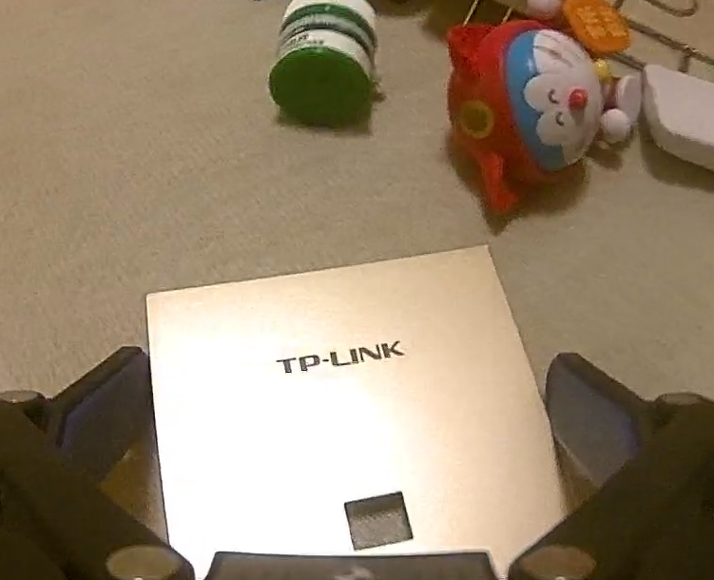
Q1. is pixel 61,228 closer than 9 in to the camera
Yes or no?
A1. Yes.

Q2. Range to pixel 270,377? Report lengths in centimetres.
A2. 14.7

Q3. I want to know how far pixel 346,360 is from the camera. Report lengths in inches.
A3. 5.9

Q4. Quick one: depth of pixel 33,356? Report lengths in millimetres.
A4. 164

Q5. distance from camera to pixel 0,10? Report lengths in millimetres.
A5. 233

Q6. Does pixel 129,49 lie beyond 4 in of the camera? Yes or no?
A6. Yes.

